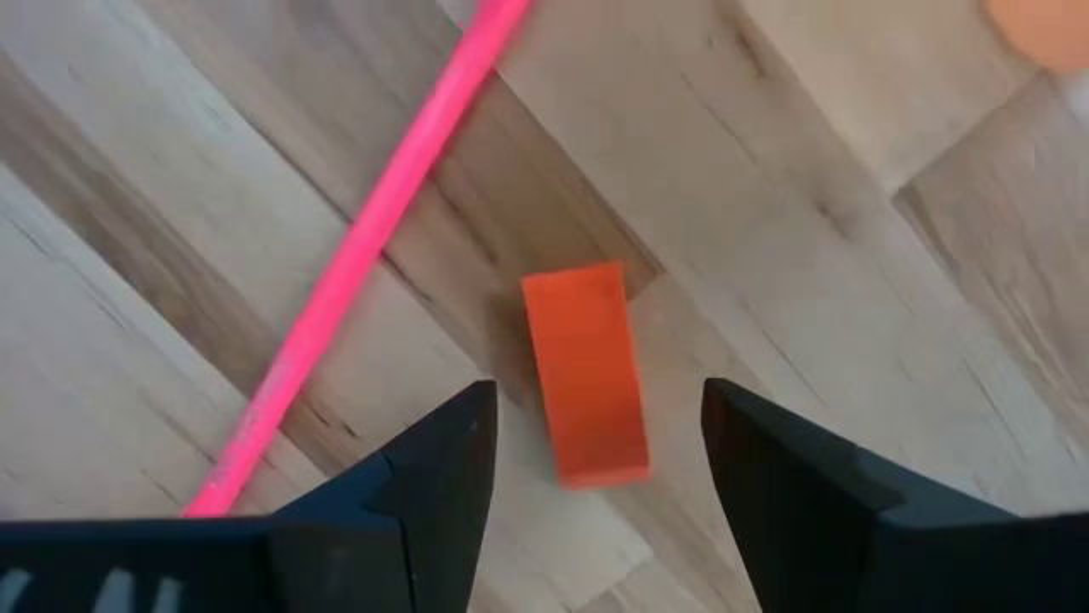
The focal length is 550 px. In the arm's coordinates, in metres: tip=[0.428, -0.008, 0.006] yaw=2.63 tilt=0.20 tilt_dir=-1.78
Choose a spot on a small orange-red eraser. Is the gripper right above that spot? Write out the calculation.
Small orange-red eraser: pixel (586, 375)
Where the gripper would land: (607, 390)
Gap right in the image ≈ -0.004 m
Gap up in the image ≈ 0.003 m
Image right, in the arm's axes = (cos(yaw), sin(yaw)) = (cos(2.63), sin(2.63)) = (-0.872, 0.490)
Image up, in the arm's axes = (-sin(yaw), cos(yaw)) = (-0.490, -0.872)
Move = gap right × image right + gap up × image up = -0.004 × (-0.872, 0.490) + 0.003 × (-0.490, -0.872) = (0.002, -0.005) m
Goal = tip + move = (0.428, -0.008) + (0.002, -0.005) = (0.430, -0.013) m
Distance to move = √(0.002² + (-0.005)²) = 0.005 m
Lined up (within 0.02 m)? 0.005 < 0.02, so yes
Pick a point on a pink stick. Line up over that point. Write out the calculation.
Pink stick: pixel (368, 222)
Where the gripper would land: (607, 390)
Gap right in the image ≈ -0.049 m
Gap up in the image ≈ 0.034 m
Image right, in the arm's axes = (cos(yaw), sin(yaw)) = (cos(2.63), sin(2.63)) = (-0.872, 0.490)
Image up, in the arm's axes = (-sin(yaw), cos(yaw)) = (-0.490, -0.872)
Move = gap right × image right + gap up × image up = -0.049 × (-0.872, 0.490) + 0.034 × (-0.490, -0.872) = (0.026, -0.054) m
Goal = tip + move = (0.428, -0.008) + (0.026, -0.054) = (0.454, -0.062) m
Distance to move = √(0.026² + (-0.054)²) = 0.060 m
Lined up before moving (within 0.02 m)? 0.060 ≥ 0.02, so no
